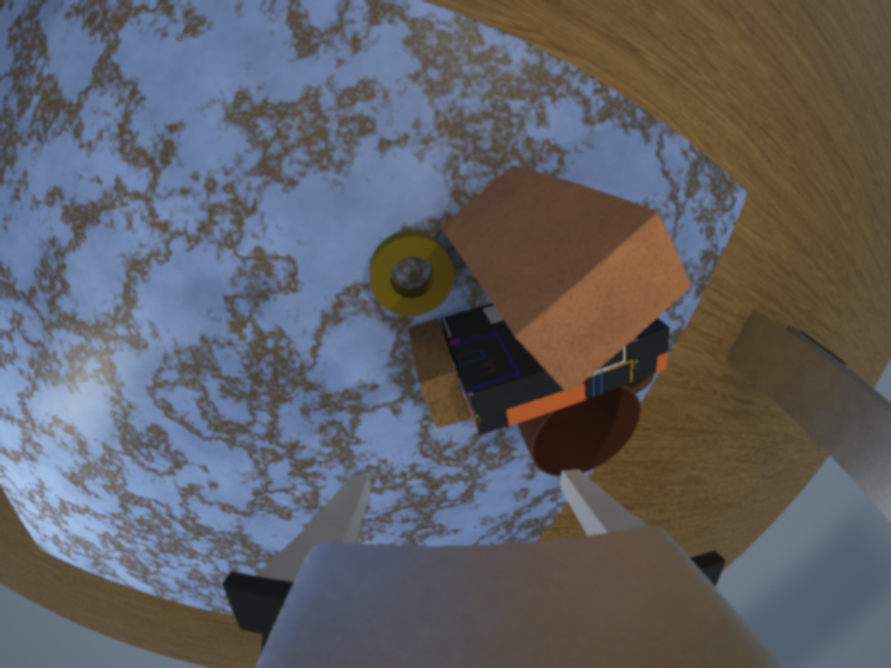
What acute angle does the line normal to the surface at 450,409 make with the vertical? 0°
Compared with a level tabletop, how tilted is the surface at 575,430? 86°
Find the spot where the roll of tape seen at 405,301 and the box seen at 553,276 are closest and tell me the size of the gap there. 0.8 cm
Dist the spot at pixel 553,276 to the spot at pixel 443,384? 12.9 cm
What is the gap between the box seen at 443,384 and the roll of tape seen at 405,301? 1.6 cm
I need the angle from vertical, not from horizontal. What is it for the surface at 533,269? 0°
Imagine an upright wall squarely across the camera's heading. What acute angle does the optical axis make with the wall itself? 30°
